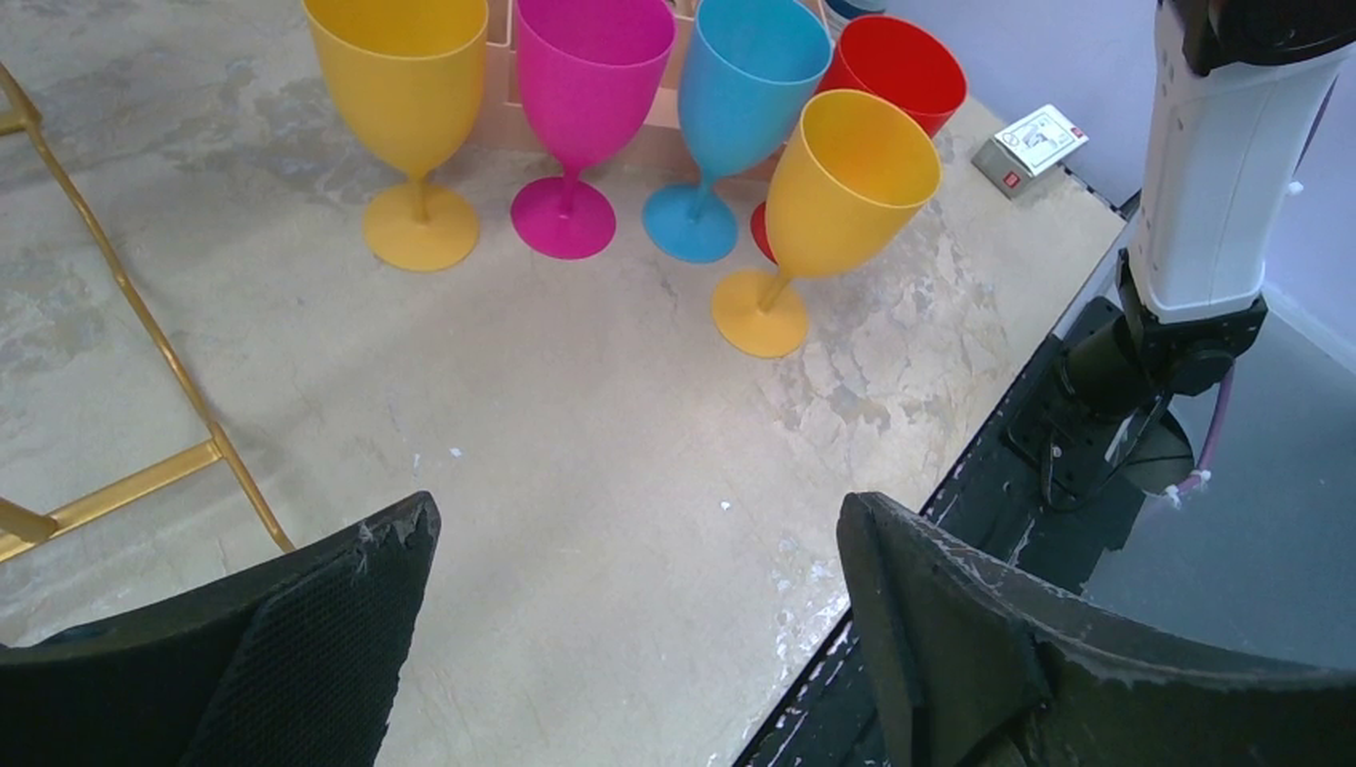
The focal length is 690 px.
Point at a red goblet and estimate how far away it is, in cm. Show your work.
Location: (896, 66)
Opposite edges: (836, 46), (964, 97)
Size in pixels = √((964 − 836)² + (97 − 46)²) = 138 px
True size ≈ 8.3 cm
Depth = focal length × true size ÷ size in pixels = 690 × 8.3 ÷ 138 = 41.5 cm
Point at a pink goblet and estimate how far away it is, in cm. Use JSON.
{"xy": [589, 66], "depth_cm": 33.6}
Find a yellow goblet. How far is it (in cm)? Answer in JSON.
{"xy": [400, 66], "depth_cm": 30.8}
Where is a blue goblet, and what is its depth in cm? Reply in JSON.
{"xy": [744, 82], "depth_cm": 36.7}
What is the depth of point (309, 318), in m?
0.41
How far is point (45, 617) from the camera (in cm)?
31.5
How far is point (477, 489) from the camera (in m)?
0.39
